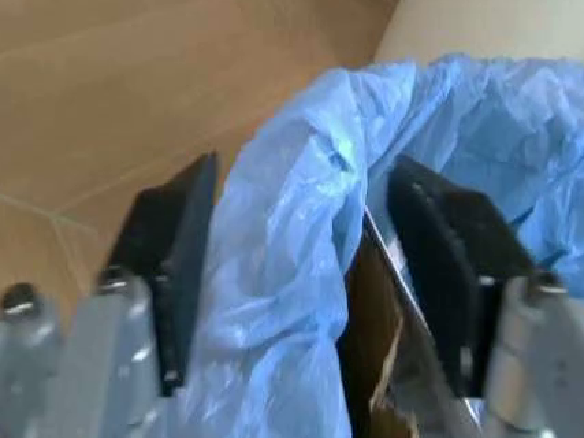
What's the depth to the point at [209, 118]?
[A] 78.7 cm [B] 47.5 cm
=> B
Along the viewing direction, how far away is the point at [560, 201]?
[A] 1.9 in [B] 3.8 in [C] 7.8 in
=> C
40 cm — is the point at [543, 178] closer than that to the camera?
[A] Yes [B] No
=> A
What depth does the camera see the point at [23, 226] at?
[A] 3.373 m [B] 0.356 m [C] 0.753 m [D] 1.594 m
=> B
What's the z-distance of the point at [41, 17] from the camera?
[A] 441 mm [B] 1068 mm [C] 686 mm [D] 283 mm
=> A
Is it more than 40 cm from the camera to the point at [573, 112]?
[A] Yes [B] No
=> B
